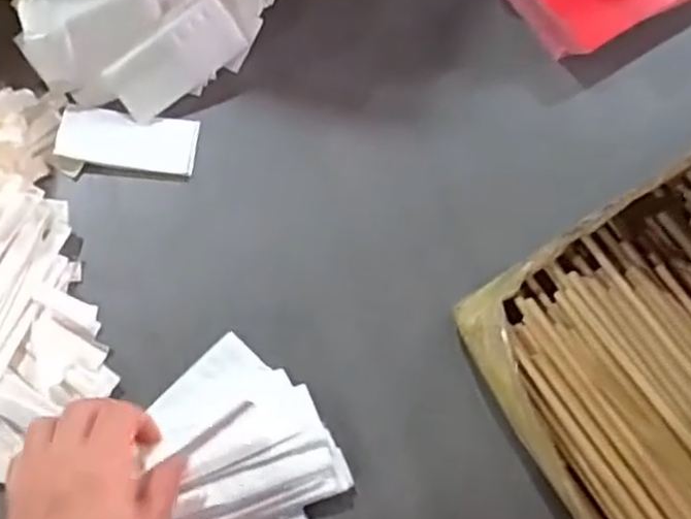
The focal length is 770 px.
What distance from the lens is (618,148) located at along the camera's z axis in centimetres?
54.8

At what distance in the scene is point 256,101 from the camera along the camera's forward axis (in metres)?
0.545

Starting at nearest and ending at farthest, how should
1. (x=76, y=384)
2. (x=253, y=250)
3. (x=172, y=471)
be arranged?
(x=172, y=471) → (x=76, y=384) → (x=253, y=250)

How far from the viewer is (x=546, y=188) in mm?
530

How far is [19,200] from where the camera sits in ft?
1.547

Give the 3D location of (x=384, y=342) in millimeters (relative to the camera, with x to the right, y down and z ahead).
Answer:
(22, 52, 492)

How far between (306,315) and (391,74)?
0.190 m

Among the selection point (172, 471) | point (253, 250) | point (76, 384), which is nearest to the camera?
point (172, 471)

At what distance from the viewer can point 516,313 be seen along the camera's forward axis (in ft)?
1.537

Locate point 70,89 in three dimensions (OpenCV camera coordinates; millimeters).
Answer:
(-195, -120, 523)

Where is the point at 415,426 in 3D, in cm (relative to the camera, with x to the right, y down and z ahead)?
(4.0, 10.2, 48.0)

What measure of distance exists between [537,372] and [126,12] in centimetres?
34.9

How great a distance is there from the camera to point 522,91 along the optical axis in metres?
0.581

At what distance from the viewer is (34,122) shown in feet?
1.700

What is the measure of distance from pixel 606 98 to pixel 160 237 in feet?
1.105

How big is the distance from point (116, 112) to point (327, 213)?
0.553ft

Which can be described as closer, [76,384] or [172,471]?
[172,471]

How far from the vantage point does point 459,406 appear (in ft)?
1.589

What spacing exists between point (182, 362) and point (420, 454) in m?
0.157

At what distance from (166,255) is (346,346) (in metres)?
0.133

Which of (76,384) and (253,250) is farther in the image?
(253,250)

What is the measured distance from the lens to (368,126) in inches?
21.38
